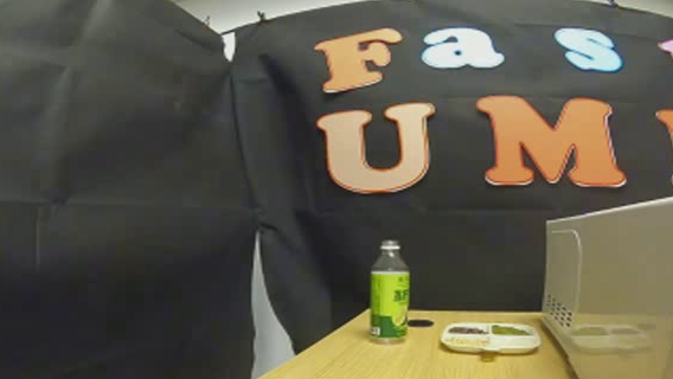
(1) The spot at pixel (536, 257) or the spot at pixel (6, 323), farther from camera?
a) the spot at pixel (6, 323)
b) the spot at pixel (536, 257)
Solution: b
(2) Calculate the distance from the spot at pixel (85, 36) to the spot at pixel (79, 156).
a) 1250 millimeters
b) 398 millimeters
c) 225 millimeters
d) 705 millimeters
Solution: b
(3) How far apart, point to point, are the spot at pixel (117, 45) and the spot at pixel (562, 168)?
a) 2606 millimeters
b) 1216 millimeters
Solution: b
(4) Depth comparison between the spot at pixel (79, 156) and the spot at pixel (562, 168): which is farther?
a) the spot at pixel (79, 156)
b) the spot at pixel (562, 168)
Solution: b
(5) distance from camera to the spot at pixel (85, 36)?
a) 163 millimeters
b) 346 millimeters
c) 1564 millimeters
d) 736 millimeters
Solution: d
(6) From this vantage point, how far off is the spot at pixel (117, 45)?
a) 1558 millimeters
b) 465 millimeters
c) 851 millimeters
Solution: c
(7) how far away is the spot at pixel (511, 130) from the camera in this shot
a) 931 millimeters
b) 579 millimeters
Solution: a
